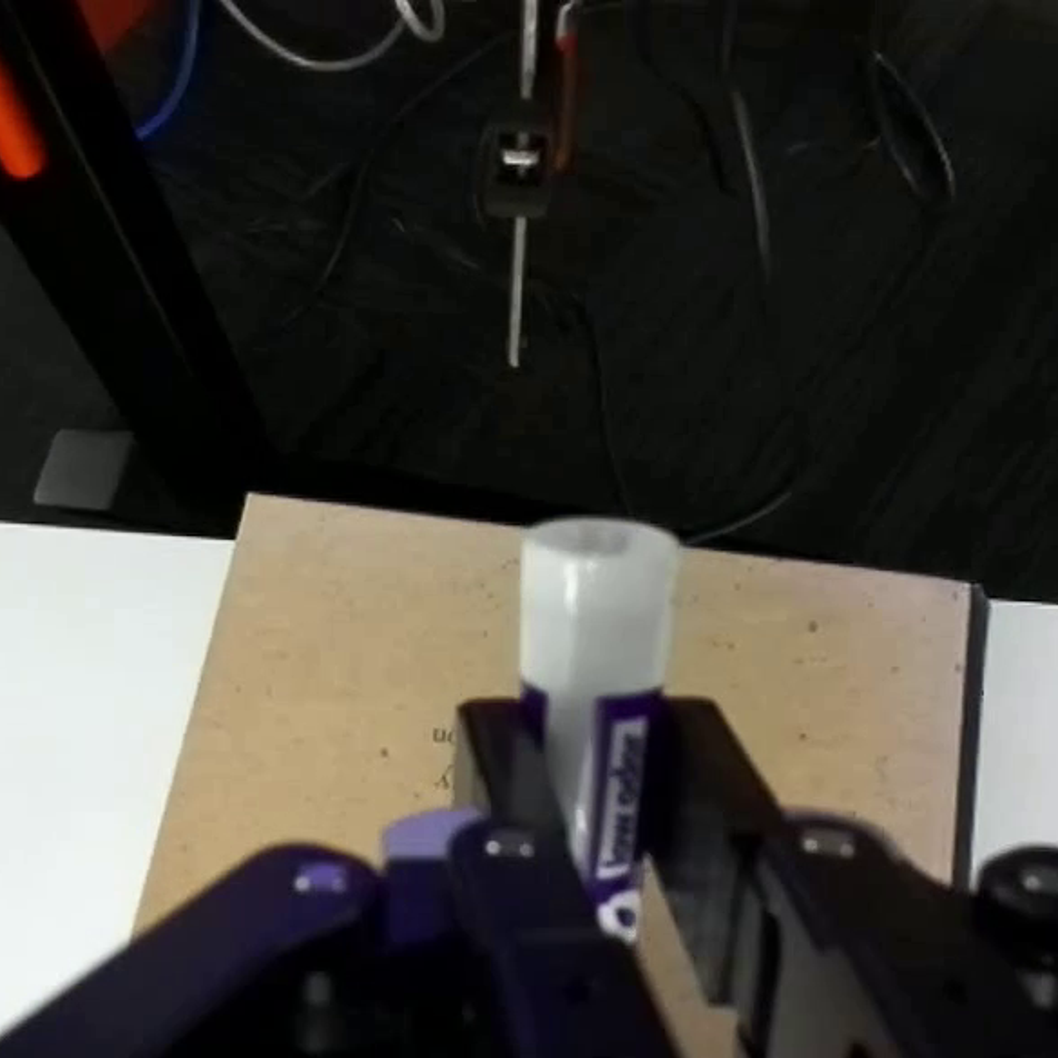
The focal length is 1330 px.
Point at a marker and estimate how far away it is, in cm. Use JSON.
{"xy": [600, 564], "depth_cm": 15.6}
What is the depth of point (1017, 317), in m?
1.113
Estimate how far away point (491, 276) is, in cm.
120.7
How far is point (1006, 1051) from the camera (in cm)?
9.2
